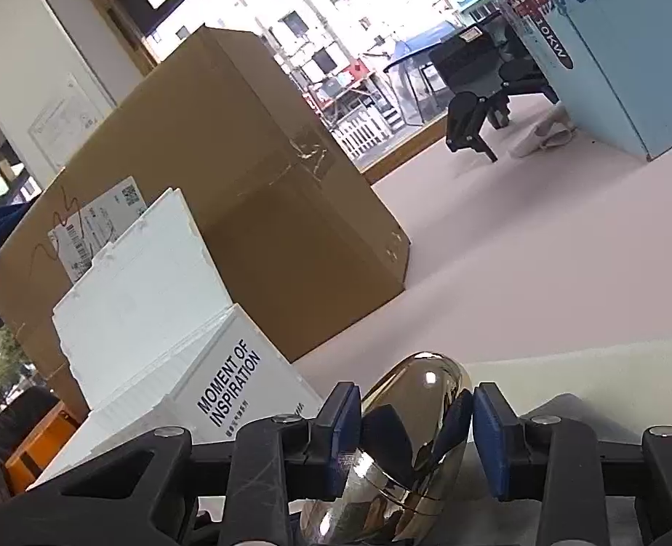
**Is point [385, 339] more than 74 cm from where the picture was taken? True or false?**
false

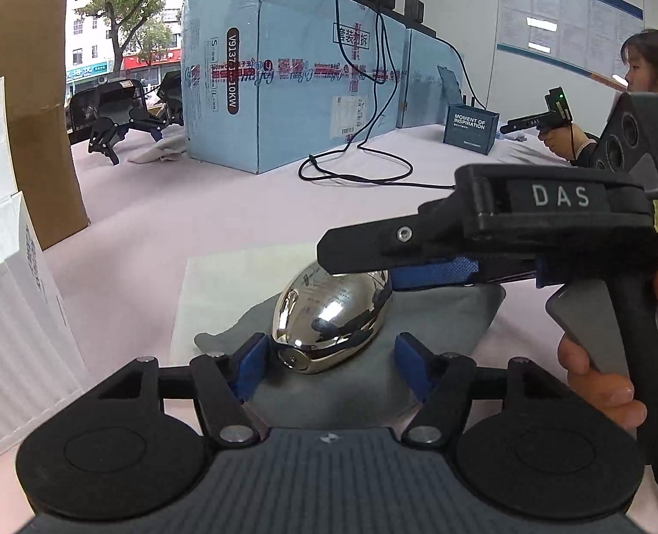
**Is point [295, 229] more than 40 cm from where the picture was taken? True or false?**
false

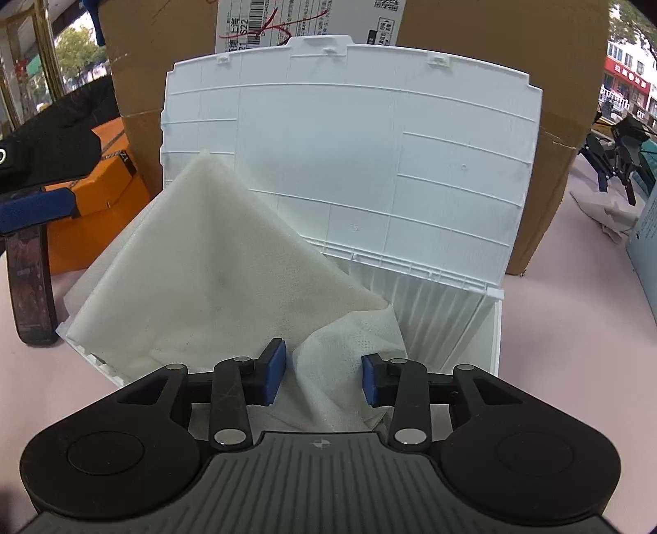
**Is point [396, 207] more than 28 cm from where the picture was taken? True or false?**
false

